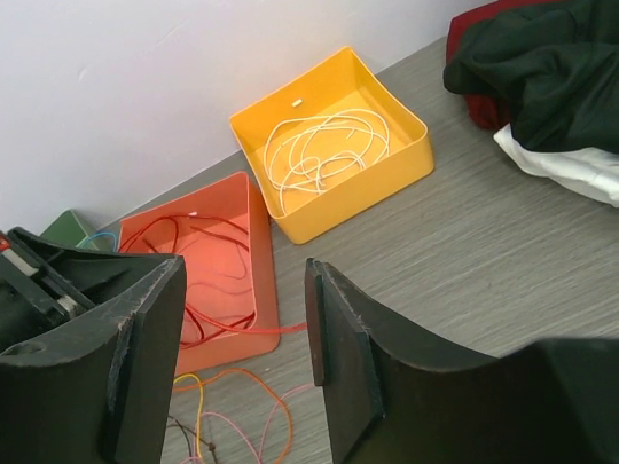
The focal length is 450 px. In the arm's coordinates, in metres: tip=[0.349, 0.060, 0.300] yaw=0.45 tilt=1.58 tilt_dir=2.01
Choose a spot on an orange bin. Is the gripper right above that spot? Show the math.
Orange bin: pixel (225, 249)
Spot straight below the gripper: (425, 459)
Offset right in the picture ~ -0.179 m
Offset up in the picture ~ 0.253 m
Picture right, in the arm's axes = (cos(yaw), sin(yaw)) = (cos(0.45), sin(0.45)) = (0.900, 0.435)
Picture up, in the arm's axes = (-sin(yaw), cos(yaw)) = (-0.435, 0.900)
Move = offset right * picture right + offset up * picture up = -0.179 * (0.900, 0.435) + 0.253 * (-0.435, 0.900) = (-0.271, 0.150) m
New position = tip + move = (0.349, 0.060) + (-0.271, 0.150) = (0.078, 0.210) m
Distance to move = sqrt((-0.271)**2 + 0.150**2) = 0.310 m
Lined up (within 0.02 m)? 0.310 >= 0.02, so no
